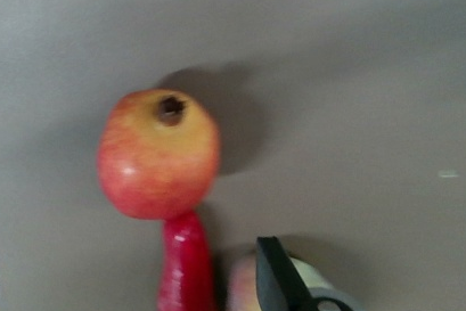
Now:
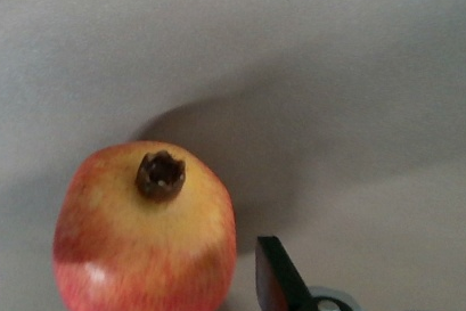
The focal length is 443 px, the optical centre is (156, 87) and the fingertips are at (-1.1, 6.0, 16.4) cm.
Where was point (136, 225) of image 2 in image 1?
[153, 138]
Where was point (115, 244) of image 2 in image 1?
[140, 149]
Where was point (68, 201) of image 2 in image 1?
[110, 122]
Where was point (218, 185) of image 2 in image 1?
[209, 120]
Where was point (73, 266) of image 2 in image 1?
[112, 162]
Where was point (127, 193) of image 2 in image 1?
[148, 119]
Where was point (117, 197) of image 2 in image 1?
[142, 121]
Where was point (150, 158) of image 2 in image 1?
[165, 99]
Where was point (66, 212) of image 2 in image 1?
[109, 129]
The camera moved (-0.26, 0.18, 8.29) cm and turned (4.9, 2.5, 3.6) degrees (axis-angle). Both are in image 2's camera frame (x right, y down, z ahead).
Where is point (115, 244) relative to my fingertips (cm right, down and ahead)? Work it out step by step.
Same point in image 1: (140, 149)
Lens distortion: small
With the camera's turn undone = (140, 149) rotated by (-4.9, -2.5, -3.6) degrees = (125, 190)
Disparity in y = 190 − 244 = -54 px
Pixels from centre = 190 − 87 = 103 px
Depth = (focal length × move down − pixels from centre × move ahead) / disparity = (443 × 0.18 − 103 × 8.29) / (-54) = (79.74 − 853.87) / (-54) = -774.13 / (-54) = 14.3 cm
Right of the camera = (x − centre x) × depth / focal length = (115 − 156) × 14.3 / 443 = -1.3 cm
Down from the camera = (y − centre y) × depth / focal length = (244 − 87) × 14.3 / 443 = 5.1 cm
Offset = (right, down, depth) − fingertips = (-1.3, 5.1, 14.3) − (-1.1, 6.0, 16.4) = (-0.2, -0.9, -2.1) cm
Between the fingers? maybe
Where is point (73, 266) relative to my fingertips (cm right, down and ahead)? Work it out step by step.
Same point in image 1: (112, 162)
Lens distortion: small
With the camera's turn undone = (112, 162) rotated by (-4.9, -2.5, -3.6) degrees = (98, 205)
Disparity in y = 205 − 266 = -61 px
Pixels from centre = 205 − 87 = 118 px
Depth = (focal length × move down − pixels from centre × move ahead) / disparity = (443 × 0.18 − 118 × 8.29) / (-61) = (79.74 − 978.22) / (-61) = -898.48 / (-61) = 14.7 cm
Right of the camera = (x − centre x) × depth / focal length = (73 − 156) × 14.7 / 443 = -2.8 cm
Down from the camera = (y − centre y) × depth / focal length = (266 − 87) × 14.7 / 443 = 5.9 cm
Offset = (right, down, depth) − fingertips = (-2.8, 5.9, 14.7) − (-1.1, 6.0, 16.4) = (-1.7, -0.1, -1.7) cm
Between the fingers? yes
